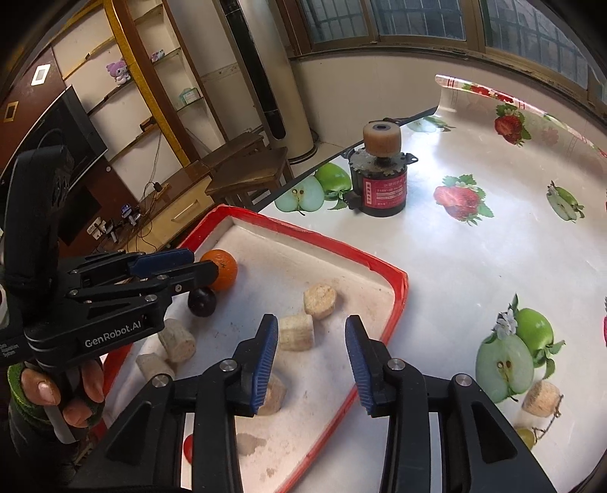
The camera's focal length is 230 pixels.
<question>Tell which is farther away: the spot at (x=204, y=102) or the spot at (x=481, y=250). Answer in a sentence.</question>
<answer>Of the spot at (x=204, y=102) and the spot at (x=481, y=250), the one sitting further away is the spot at (x=204, y=102).</answer>
<question>Looking at this photo, is the spot at (x=283, y=250) or the spot at (x=312, y=72) farther from where the picture was taken? Answer in a sentence.</question>
<answer>Of the spot at (x=283, y=250) and the spot at (x=312, y=72), the one with the larger depth is the spot at (x=312, y=72).</answer>
<question>How far away from the viewer does the spot at (x=314, y=142) sit? Answer in a sentence.</question>
<answer>The spot at (x=314, y=142) lies at roughly 1973 millimeters from the camera.</answer>
<question>Distance, the spot at (x=312, y=72) to the spot at (x=204, y=102)? Answer in a sentence.</question>
<answer>The actual distance between the spot at (x=312, y=72) and the spot at (x=204, y=102) is close to 863 millimeters.</answer>
